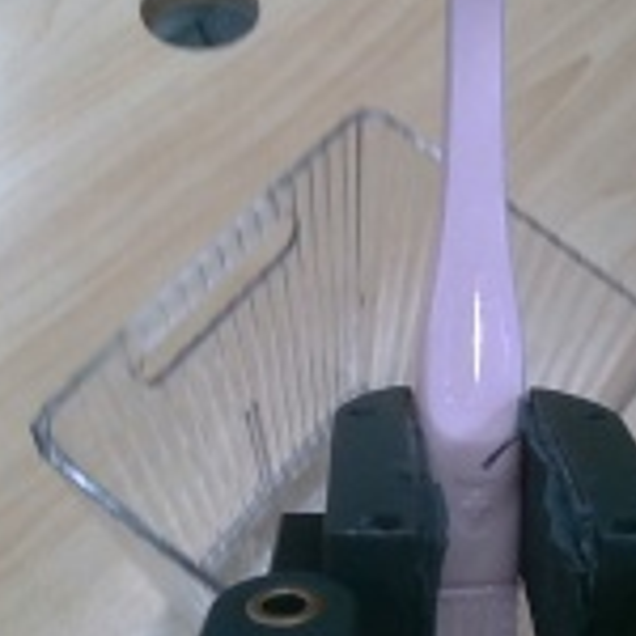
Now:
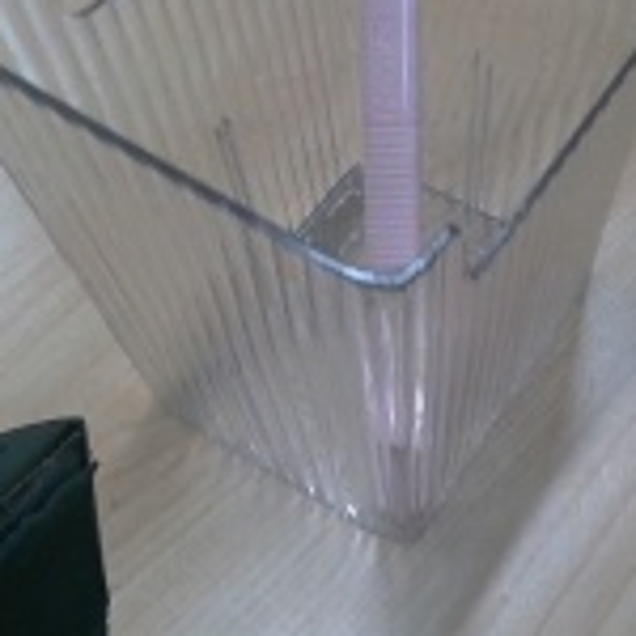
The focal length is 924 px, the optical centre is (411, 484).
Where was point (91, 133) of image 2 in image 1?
[177, 562]
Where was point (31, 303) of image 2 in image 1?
[62, 495]
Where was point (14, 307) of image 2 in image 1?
[47, 498]
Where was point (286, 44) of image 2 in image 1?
[310, 337]
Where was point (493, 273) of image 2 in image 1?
out of view
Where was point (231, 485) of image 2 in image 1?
out of view
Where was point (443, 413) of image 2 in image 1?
out of view
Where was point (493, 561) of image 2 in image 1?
out of view
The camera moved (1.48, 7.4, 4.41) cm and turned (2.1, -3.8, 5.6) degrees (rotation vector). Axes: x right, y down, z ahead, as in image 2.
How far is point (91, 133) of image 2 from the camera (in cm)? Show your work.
Same point in image 1: (177, 562)
Lens distortion: small
Without the rotation = (177, 562) rotated by (-2.1, 3.8, -5.6) degrees = (251, 614)
Parallax in y = 614 - 133 = 481 px
Pixels from centre = 614 - 484 = 130 px
Depth = (focal length * move down - pixels from centre * move ahead) / parallax = (924 * 7.4 - 130 * 4.41) / 481 = (6837.6 - 573.3) / 481 = 6264.3 / 481 = 13.0 cm
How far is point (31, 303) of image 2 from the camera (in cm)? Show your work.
Same point in image 1: (62, 495)
Lens distortion: small
Without the rotation = (62, 495) rotated by (-2.1, 3.8, -5.6) degrees = (134, 559)
Parallax in y = 559 - 303 = 256 px
Pixels from centre = 559 - 484 = 75 px
Depth = (focal length * move down - pixels from centre * move ahead) / parallax = (924 * 7.4 - 75 * 4.41) / 256 = (6837.6 - 330.75) / 256 = 6506.85 / 256 = 25.4 cm
